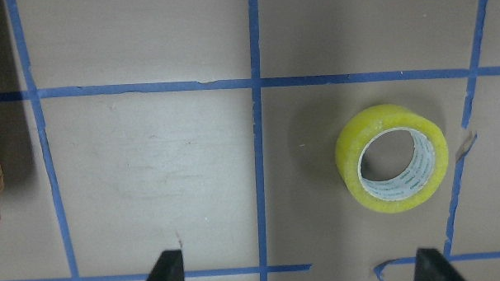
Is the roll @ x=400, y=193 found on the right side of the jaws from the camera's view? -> yes
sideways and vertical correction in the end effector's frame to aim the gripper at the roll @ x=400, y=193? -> right: 126 millimeters, then down: 50 millimeters
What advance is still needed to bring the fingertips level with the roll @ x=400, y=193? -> 266 millimeters
